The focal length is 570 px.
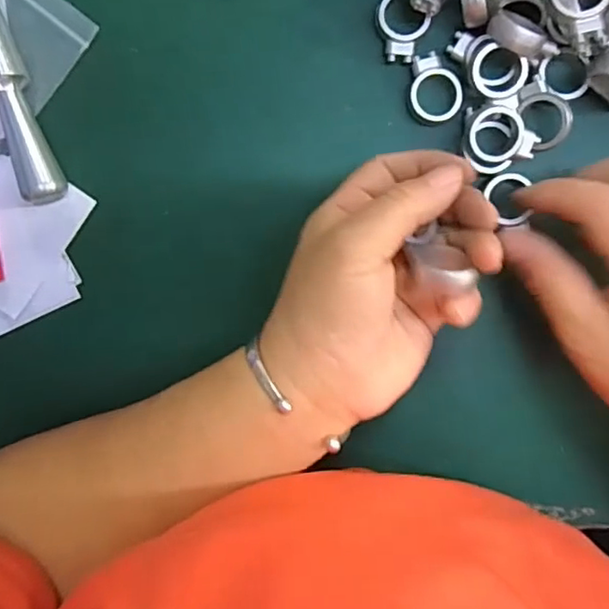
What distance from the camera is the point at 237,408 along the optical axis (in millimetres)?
229

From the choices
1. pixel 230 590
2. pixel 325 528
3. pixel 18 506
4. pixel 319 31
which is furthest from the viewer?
pixel 319 31

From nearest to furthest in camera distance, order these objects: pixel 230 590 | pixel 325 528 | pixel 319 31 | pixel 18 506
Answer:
pixel 230 590 → pixel 325 528 → pixel 18 506 → pixel 319 31

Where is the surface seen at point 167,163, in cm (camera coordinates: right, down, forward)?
(-7.0, -7.3, 28.5)

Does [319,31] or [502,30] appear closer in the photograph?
[502,30]

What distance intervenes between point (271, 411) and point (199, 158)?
0.441 ft

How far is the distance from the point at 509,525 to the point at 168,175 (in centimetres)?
22.7

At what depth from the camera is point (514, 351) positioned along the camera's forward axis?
300mm

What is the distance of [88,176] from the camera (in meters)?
0.292

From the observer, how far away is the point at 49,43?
282 millimetres

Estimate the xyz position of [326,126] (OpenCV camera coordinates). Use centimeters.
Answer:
(1.1, -9.1, 28.5)

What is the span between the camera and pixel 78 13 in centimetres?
27.9

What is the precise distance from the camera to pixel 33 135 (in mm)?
277

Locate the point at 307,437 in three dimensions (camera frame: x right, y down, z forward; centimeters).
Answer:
(0.1, 5.2, 23.5)

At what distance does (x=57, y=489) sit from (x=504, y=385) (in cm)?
21.6

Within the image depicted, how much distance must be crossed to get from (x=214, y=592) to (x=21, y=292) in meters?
0.195

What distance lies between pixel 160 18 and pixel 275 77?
66 mm

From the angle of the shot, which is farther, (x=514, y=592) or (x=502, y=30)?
(x=502, y=30)

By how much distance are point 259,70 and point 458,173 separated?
0.398ft

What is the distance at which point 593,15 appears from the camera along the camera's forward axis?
0.792 feet

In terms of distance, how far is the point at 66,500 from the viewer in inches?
9.34

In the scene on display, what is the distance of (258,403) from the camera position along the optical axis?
0.744 feet
